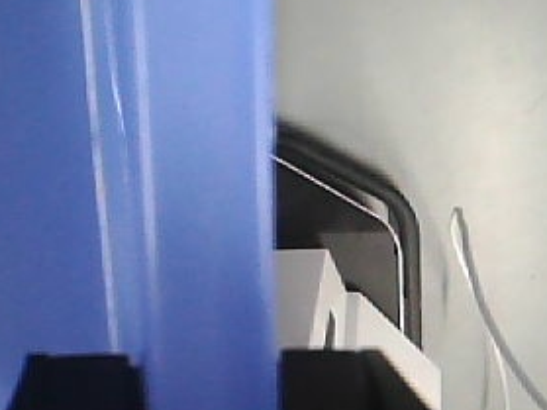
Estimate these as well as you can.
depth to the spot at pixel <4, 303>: 6.7 in
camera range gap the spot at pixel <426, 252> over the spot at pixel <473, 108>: 16.7 in
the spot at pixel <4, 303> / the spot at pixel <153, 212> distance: 3.1 in
